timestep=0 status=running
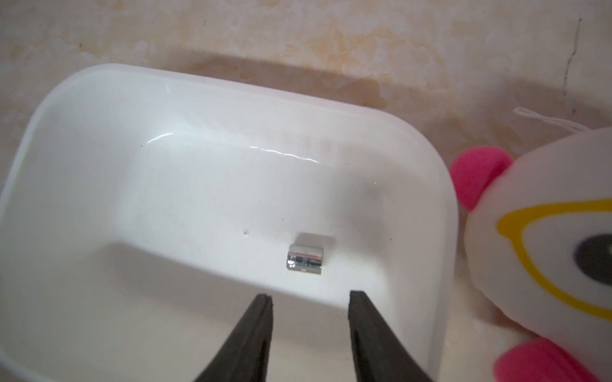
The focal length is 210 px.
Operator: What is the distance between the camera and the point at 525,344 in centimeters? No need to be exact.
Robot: About 12 centimetres.
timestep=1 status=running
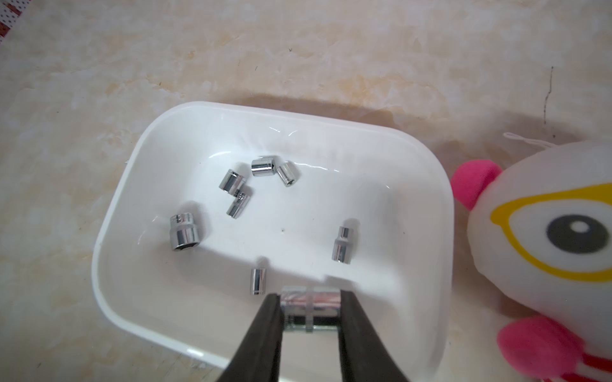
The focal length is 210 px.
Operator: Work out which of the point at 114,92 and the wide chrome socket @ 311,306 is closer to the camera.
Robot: The wide chrome socket @ 311,306 is closer.
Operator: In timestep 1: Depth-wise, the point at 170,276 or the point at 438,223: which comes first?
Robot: The point at 438,223, I think.
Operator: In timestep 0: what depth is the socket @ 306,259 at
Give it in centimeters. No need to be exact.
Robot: 16 centimetres from the camera.
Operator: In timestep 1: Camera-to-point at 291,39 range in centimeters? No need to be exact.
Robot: The depth is 27 centimetres.
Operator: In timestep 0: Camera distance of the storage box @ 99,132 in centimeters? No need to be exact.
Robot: Roughly 16 centimetres from the viewpoint.
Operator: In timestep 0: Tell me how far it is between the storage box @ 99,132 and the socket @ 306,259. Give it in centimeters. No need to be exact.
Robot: Straight line: 18 centimetres.
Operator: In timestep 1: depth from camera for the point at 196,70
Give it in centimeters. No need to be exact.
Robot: Looks like 28 centimetres.
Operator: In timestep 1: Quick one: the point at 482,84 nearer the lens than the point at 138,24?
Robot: Yes
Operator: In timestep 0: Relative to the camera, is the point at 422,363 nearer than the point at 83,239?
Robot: Yes
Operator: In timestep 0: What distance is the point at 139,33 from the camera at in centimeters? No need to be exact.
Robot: The point at 139,33 sits about 21 centimetres away.
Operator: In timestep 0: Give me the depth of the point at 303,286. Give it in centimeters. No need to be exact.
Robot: The point at 303,286 sits about 16 centimetres away.
